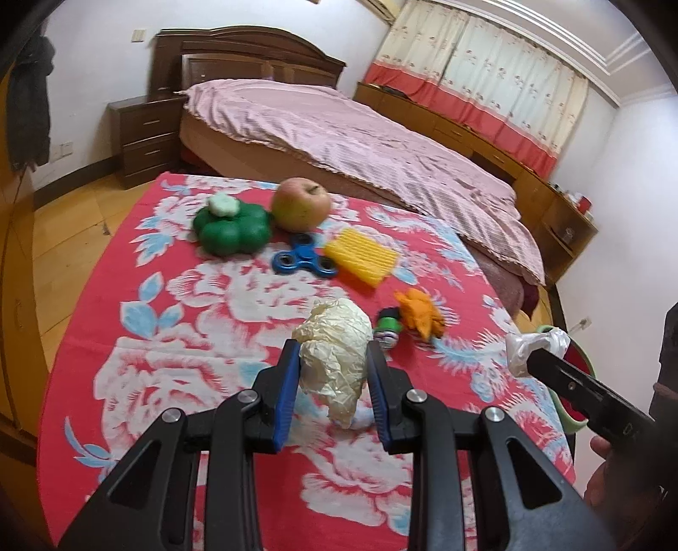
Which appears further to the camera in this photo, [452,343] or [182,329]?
[452,343]

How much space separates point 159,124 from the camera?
100.9 centimetres

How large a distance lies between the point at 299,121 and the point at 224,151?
37.6 cm

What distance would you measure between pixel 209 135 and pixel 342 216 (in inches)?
42.97

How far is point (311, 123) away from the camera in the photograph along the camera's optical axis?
3.228 feet

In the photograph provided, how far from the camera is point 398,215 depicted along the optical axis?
0.46m

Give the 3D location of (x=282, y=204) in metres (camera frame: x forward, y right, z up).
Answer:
(0.283, -0.060, 0.086)

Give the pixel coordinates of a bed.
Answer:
(339,126)

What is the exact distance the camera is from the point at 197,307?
20.7cm

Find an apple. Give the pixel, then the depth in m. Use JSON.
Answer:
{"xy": [300, 203], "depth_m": 0.280}

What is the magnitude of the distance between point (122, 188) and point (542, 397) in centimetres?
186.8

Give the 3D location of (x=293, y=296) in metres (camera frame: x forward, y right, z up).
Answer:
(0.252, -0.041, -0.015)

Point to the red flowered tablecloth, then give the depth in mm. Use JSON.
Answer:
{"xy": [178, 330], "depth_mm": 185}

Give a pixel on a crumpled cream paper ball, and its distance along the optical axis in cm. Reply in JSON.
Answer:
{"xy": [334, 352], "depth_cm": 10.7}

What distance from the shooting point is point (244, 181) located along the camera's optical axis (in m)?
0.38

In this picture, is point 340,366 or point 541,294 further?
point 541,294

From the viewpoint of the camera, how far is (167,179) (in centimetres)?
33.1

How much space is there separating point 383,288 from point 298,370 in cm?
21.1

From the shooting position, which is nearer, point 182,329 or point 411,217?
point 182,329

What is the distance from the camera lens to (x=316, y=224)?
303 mm

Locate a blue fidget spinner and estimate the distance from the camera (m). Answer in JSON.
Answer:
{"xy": [303, 259], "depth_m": 0.280}

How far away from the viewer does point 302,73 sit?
182.8 centimetres

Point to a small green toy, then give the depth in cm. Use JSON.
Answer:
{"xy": [387, 326], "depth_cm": 23.6}
